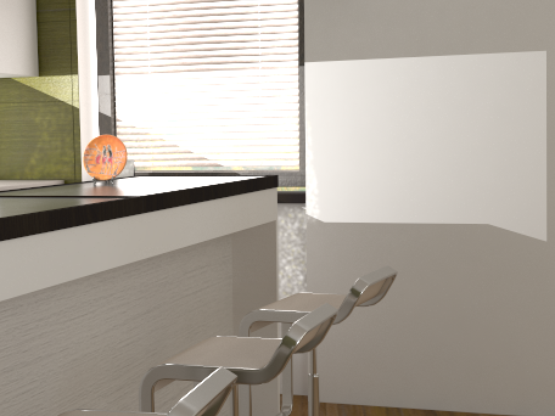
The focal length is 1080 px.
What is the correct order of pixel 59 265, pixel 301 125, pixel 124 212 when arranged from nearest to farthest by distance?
1. pixel 59 265
2. pixel 124 212
3. pixel 301 125

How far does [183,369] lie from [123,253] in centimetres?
58

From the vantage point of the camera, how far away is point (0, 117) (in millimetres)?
5767

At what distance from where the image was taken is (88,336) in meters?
3.40

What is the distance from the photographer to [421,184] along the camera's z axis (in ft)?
16.6

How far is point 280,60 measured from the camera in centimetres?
550

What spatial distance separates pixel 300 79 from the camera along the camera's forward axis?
214 inches

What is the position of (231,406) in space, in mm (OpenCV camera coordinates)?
(-123, 536, 2882)

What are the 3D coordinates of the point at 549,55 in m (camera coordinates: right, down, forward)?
(1.19, -0.67, 4.85)

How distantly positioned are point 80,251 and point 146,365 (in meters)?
1.05

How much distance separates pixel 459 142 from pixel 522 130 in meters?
0.28

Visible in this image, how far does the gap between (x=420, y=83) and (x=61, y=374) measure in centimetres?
246

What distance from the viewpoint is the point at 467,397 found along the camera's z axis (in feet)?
16.6

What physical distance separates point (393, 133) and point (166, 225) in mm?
1857

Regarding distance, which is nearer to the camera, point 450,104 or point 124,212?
point 124,212

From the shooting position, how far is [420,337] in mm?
5096

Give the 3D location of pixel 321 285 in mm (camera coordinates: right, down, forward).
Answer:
(212, 374, 5212)

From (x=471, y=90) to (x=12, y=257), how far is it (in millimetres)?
2898

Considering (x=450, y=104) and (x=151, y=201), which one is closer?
(x=151, y=201)

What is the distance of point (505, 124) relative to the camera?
492 centimetres

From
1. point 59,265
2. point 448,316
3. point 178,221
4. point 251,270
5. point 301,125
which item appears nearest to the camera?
point 59,265

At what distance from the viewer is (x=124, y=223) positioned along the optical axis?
3183 millimetres

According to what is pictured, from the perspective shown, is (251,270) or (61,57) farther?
(61,57)
